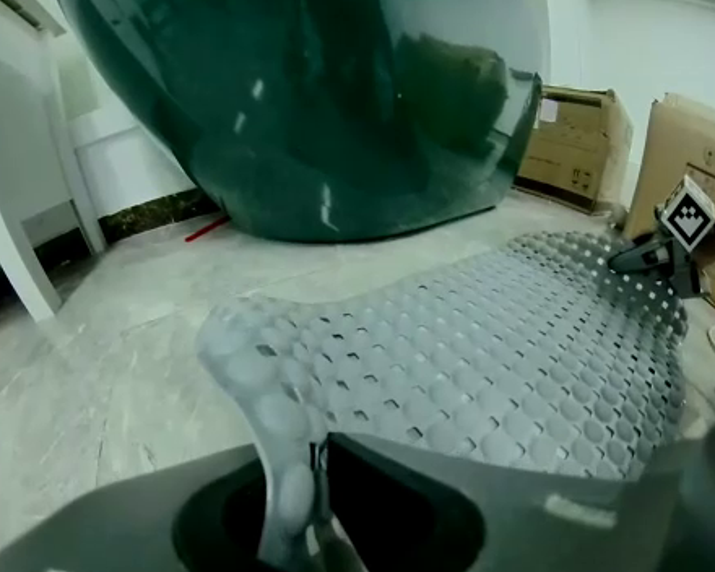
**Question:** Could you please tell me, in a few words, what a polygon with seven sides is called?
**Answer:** A heptagon

**Question:** camera distance: the point at (320, 226) less than the point at (278, 147)?
**Answer:** No

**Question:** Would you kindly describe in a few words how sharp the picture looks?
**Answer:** Somewhat soft and slightly blurry

**Question:** Tell me the depth offset from the point at (413, 424) to the mat seen at (509, 350). I need it in inches. Just the number.
**Answer:** 2.6

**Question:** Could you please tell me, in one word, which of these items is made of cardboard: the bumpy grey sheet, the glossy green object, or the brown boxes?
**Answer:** Boxes

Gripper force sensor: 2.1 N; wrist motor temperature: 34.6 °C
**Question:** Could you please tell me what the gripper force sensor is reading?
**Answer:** The gripper force sensor is reading 2.1 N.

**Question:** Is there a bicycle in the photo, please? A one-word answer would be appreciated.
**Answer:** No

